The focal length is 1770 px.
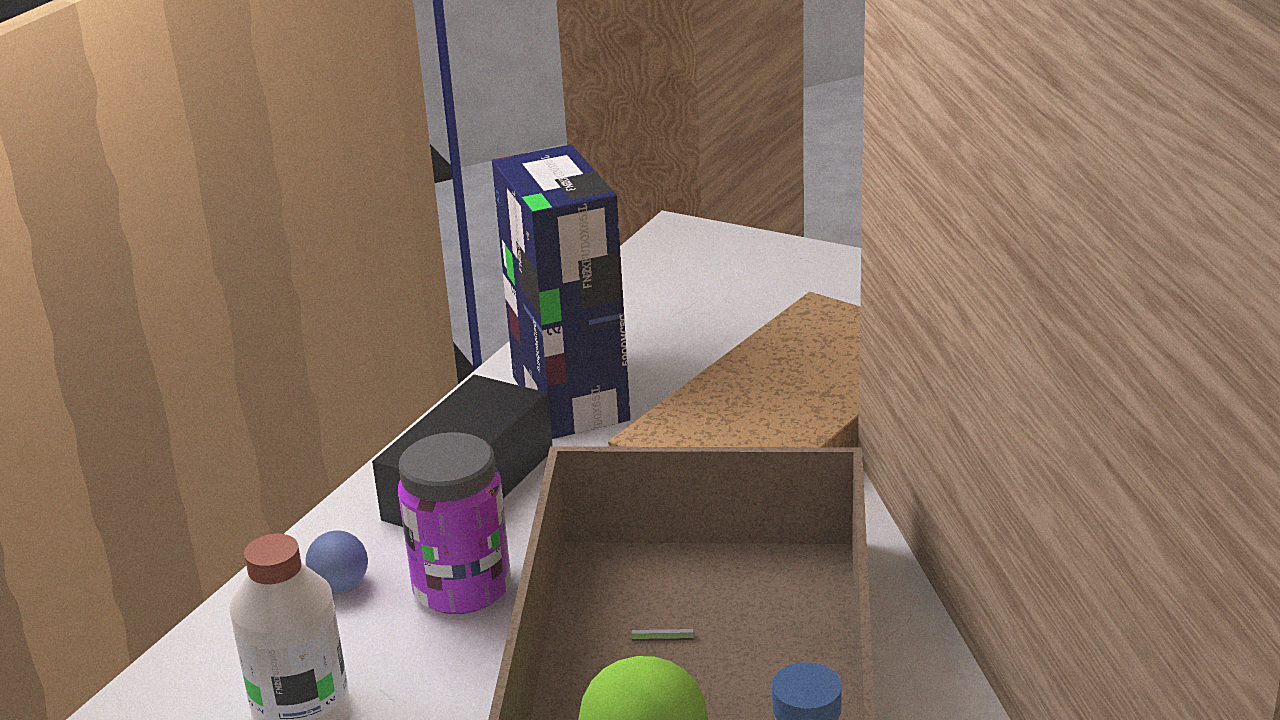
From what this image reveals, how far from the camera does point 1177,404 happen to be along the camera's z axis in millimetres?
746

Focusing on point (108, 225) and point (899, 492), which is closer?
point (899, 492)

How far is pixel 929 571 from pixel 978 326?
216 millimetres

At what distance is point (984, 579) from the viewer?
1.021m

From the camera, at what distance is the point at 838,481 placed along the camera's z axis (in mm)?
1135

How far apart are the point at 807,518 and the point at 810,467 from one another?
40 mm

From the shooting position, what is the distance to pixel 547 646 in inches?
42.68

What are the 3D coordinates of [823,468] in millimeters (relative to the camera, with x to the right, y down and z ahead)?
(117, 69, 1131)

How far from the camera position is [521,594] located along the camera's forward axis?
1013 mm

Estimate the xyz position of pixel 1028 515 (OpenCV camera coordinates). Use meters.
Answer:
(0.205, 0.082, 0.936)

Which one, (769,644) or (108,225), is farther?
(108,225)

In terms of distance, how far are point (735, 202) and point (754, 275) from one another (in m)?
1.141

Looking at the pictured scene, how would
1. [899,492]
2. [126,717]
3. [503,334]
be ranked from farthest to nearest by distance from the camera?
[503,334]
[899,492]
[126,717]

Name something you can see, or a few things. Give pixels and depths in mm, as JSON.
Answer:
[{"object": "jar", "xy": [454, 523], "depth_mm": 1079}, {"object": "bottle", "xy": [288, 636], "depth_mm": 986}]

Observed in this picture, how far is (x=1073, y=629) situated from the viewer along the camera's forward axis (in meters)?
0.898

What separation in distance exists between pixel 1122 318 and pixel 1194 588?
0.400ft

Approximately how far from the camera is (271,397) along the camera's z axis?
1.591 metres

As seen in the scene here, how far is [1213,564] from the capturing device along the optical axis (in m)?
0.735
